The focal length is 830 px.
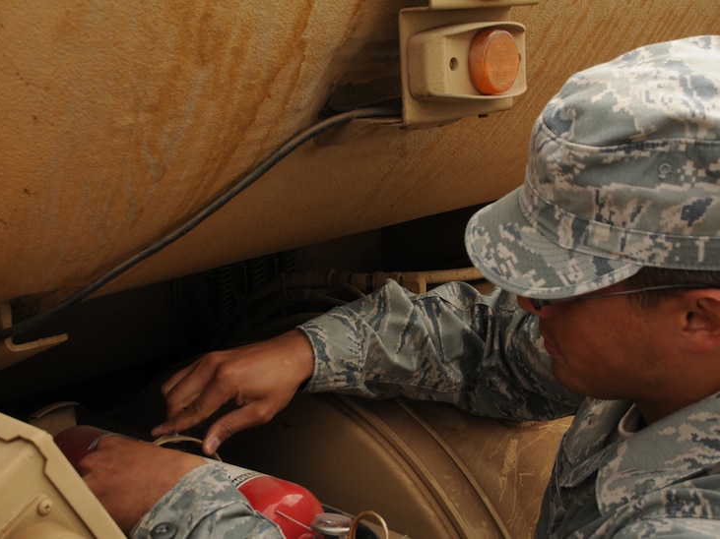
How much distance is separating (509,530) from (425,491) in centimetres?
18

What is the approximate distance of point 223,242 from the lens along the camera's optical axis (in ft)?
3.97

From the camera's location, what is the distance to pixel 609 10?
1.29 m

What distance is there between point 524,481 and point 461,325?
1.11 feet

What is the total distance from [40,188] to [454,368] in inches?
31.7

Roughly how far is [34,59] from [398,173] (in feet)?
2.30

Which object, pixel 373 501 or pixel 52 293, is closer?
pixel 52 293

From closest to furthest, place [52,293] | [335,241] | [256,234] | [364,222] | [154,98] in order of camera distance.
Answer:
[154,98] < [52,293] < [256,234] < [364,222] < [335,241]

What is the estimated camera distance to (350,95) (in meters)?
1.04

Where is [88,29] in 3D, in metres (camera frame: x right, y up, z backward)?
(-0.23, 0.20, -0.70)

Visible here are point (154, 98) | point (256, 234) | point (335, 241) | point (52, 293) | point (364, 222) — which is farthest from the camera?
point (335, 241)

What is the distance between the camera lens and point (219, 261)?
51.9 inches

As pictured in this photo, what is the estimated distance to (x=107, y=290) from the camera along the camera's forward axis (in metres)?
1.18

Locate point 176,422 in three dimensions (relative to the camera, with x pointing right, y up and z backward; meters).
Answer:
(-0.26, -0.22, -1.19)

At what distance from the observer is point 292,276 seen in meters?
1.70

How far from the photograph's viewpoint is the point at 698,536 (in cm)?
80

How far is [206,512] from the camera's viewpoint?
3.12ft

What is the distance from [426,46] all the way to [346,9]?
10cm

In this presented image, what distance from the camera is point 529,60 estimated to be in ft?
4.14

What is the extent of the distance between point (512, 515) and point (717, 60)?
0.89 m

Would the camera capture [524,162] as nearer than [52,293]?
No

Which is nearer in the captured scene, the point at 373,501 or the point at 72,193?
the point at 72,193

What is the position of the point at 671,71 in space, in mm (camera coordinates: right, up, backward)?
(318, 202, -845)
